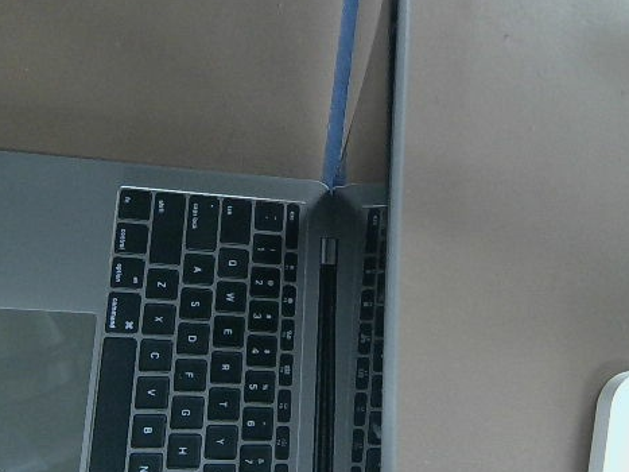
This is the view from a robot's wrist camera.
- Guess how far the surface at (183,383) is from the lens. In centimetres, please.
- 33.6 cm.
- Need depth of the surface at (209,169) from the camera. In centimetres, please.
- 36.9 cm.
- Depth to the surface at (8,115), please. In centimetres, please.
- 35.3 cm.
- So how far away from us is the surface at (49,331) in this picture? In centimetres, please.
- 32.9 cm.
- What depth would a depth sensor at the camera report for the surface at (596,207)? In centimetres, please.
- 41.2 cm.
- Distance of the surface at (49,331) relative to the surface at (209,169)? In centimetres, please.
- 12.4 cm.
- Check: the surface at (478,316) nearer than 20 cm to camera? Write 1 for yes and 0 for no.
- 0
